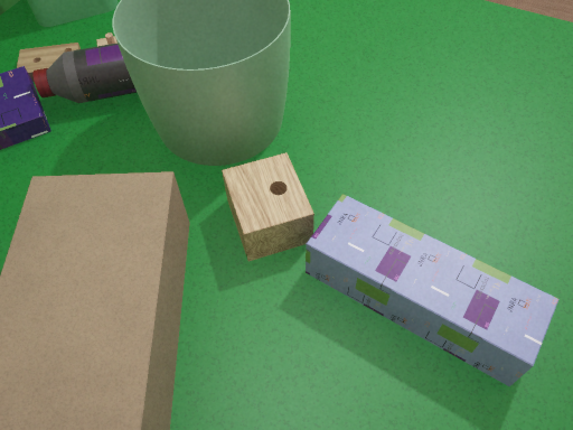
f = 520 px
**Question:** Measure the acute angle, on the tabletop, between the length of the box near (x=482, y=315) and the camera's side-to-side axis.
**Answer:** 33°

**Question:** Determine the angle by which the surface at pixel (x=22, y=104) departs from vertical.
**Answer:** 90°

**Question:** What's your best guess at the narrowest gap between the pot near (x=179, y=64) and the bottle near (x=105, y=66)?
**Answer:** 1.1 cm

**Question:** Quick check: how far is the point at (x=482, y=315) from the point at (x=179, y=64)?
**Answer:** 40.7 cm

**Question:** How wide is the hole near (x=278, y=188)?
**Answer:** 1.6 cm

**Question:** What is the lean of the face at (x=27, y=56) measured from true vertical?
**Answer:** 89°

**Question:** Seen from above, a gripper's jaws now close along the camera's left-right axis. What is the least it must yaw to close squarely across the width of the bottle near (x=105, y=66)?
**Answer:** 77°

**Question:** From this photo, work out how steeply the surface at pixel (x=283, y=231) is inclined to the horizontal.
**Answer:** 90°

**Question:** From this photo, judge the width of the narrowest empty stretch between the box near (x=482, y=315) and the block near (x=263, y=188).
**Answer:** 1.1 cm

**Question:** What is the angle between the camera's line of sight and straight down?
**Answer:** 34°

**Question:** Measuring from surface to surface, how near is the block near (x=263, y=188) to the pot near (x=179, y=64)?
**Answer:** 3.6 cm

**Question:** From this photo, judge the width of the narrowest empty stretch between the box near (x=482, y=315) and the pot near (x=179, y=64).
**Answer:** 11.2 cm

